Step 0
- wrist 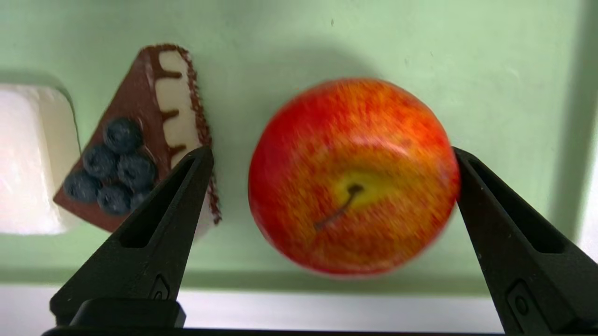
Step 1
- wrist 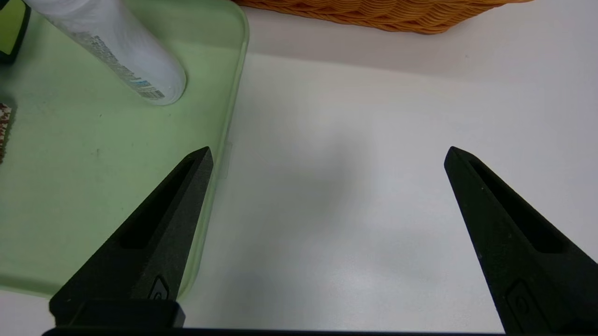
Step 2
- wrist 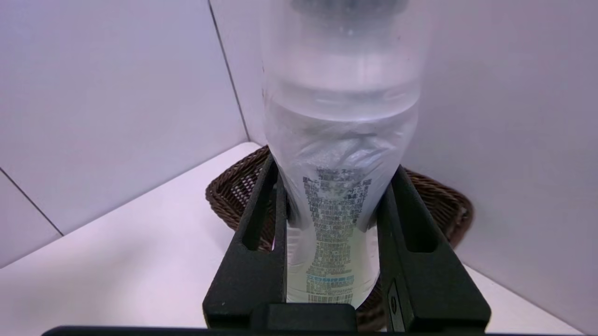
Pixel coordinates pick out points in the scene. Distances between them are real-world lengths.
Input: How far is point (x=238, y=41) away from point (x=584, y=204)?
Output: Approx. 51.9 cm.
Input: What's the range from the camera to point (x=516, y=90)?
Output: Approx. 24.9 cm.
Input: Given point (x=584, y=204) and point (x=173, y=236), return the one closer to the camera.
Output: Point (x=584, y=204).
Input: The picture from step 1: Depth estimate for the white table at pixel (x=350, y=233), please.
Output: Approx. 23.7 cm.
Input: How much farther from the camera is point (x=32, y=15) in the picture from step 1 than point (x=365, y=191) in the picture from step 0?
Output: 19.4 cm.
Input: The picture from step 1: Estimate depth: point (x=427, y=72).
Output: Approx. 26.5 cm.
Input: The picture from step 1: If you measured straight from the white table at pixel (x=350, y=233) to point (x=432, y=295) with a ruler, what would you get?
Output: Approx. 7.6 cm.
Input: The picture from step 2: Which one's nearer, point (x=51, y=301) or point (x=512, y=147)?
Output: Point (x=512, y=147).
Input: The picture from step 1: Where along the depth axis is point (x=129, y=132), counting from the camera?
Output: Approx. 25.7 cm.
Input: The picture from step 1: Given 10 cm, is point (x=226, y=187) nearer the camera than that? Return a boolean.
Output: False
